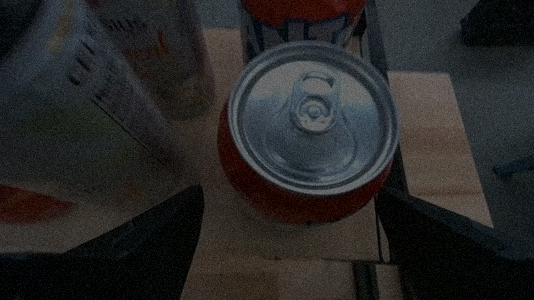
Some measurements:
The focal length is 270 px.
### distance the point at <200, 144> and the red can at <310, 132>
0.141 m

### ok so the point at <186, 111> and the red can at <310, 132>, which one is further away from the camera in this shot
The point at <186, 111>

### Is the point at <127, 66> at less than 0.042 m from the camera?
No

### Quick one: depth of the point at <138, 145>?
0.100 m

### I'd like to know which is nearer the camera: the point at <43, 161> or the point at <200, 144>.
The point at <43, 161>

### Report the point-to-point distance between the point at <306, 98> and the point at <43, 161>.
0.079 m

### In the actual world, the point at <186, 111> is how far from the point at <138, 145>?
0.111 m

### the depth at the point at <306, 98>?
0.093 m

